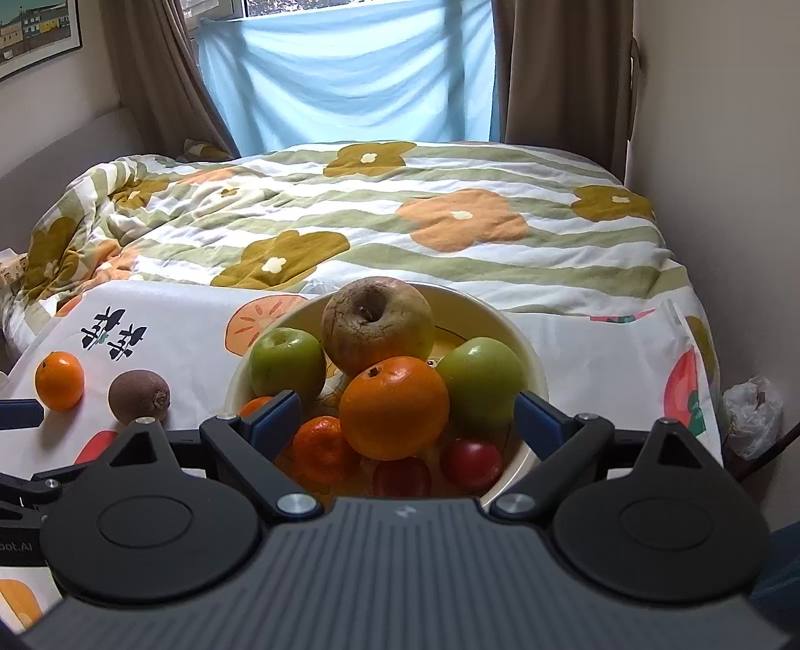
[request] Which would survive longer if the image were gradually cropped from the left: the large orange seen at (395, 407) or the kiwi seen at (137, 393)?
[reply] the large orange
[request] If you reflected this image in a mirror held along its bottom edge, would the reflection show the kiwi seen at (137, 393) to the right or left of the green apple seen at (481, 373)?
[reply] left
